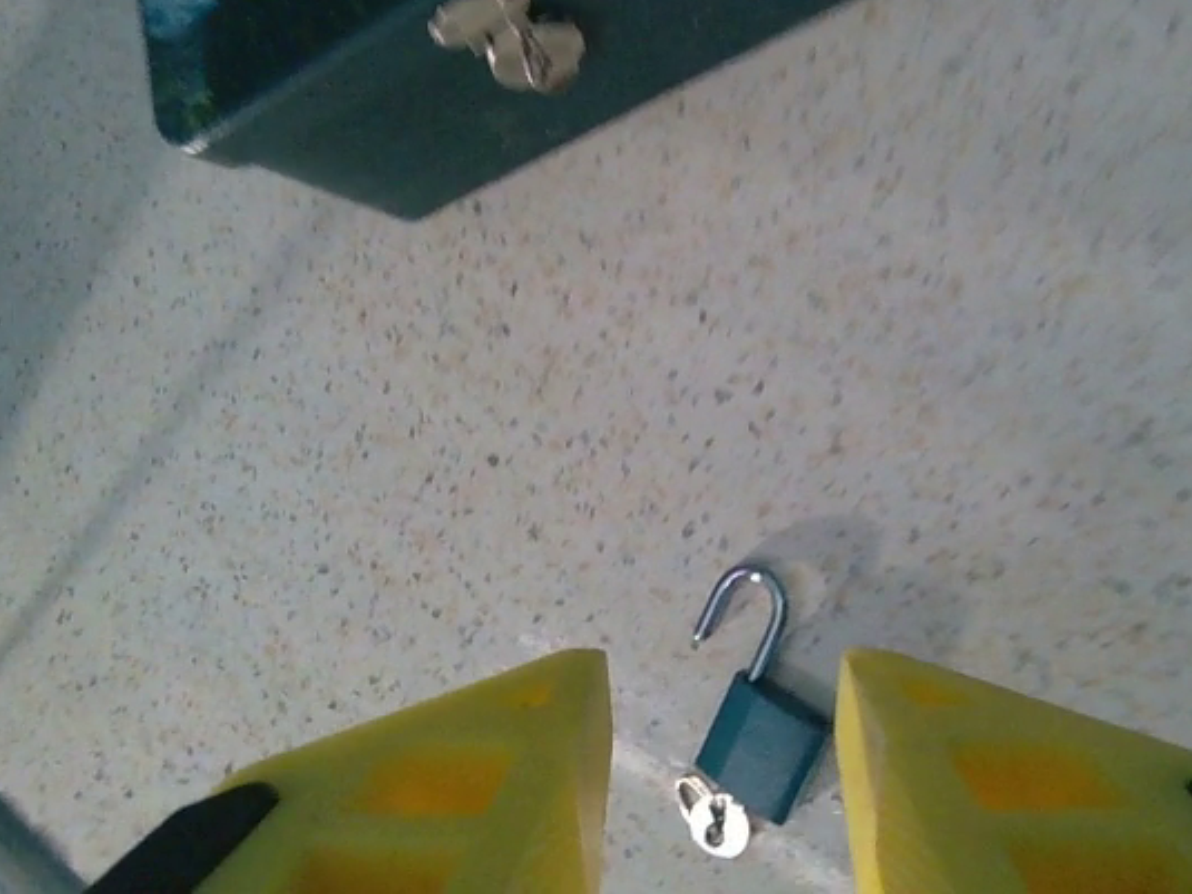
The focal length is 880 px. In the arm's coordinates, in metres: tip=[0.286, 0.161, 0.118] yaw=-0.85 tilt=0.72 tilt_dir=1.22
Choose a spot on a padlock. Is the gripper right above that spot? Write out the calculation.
Padlock: pixel (765, 739)
Spot straight below the gripper: (915, 595)
Gap right in the image ≈ -0.033 m
Gap up in the image ≈ -0.032 m
Image right, in the arm's axes = (cos(yaw), sin(yaw)) = (cos(-0.85), sin(-0.85)) = (0.660, -0.751)
Image up, in the arm's axes = (-sin(yaw), cos(yaw)) = (0.751, 0.660)
Move = gap right · image right + gap up · image up = -0.033 · (0.660, -0.751) + (-0.032) · (0.751, 0.660) = (-0.046, 0.004) m
Goal = tip + move = (0.286, 0.161) + (-0.046, 0.004) = (0.240, 0.165) m
Length of the move = √((-0.046)² + 0.004²) = 0.046 m
Lined up (within 0.02 m)? 0.046 ≥ 0.02, so no
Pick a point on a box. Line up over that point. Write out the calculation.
Box: pixel (682, 1)
Spot straight below the gripper: (915, 595)
Gap right in the image ≈ -0.039 m
Gap up in the image ≈ 0.133 m
Image right, in the arm's axes = (cos(yaw), sin(yaw)) = (cos(-0.85), sin(-0.85)) = (0.660, -0.751)
Image up, in the arm's axes = (-sin(yaw), cos(yaw)) = (0.751, 0.660)
Move = gap right · image right + gap up · image up = -0.039 · (0.660, -0.751) + 0.133 · (0.751, 0.660) = (0.074, 0.117) m
Goal = tip + move = (0.286, 0.161) + (0.074, 0.117) = (0.360, 0.278) m
Length of the move = √(0.074² + 0.117²) = 0.138 m
Lined up before moving (within 0.02 m)? 0.138 ≥ 0.02, so no
